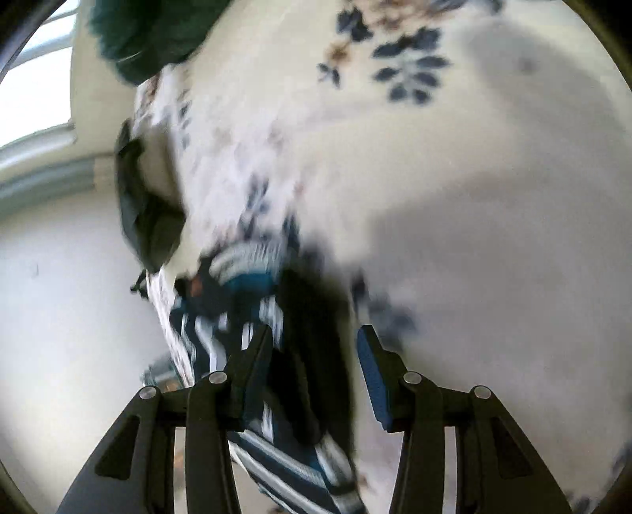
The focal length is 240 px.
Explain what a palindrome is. A palindrome is a word or phrase that reads the same forwards and backwards, such as "level".
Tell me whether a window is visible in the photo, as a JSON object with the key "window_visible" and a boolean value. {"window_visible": true}
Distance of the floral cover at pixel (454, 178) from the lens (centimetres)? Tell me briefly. Looks like 8.1 centimeters.
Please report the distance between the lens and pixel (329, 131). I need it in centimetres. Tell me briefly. Pixel (329, 131) sits about 11.5 centimeters away.
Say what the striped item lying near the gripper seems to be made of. It seems to be made of soft fabric.
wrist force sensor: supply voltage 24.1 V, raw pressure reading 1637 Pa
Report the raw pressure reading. 1637 Pa
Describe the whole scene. A tilted view from a gripper shows a pale, flower-patterned cover spread across a surface, with a crumpled dark striped cloth item on it. Two dark gripper fingers reach in from the bottom edge. A dark object, something dark green, a pale wall and a bright window are blurred in the background on the left.
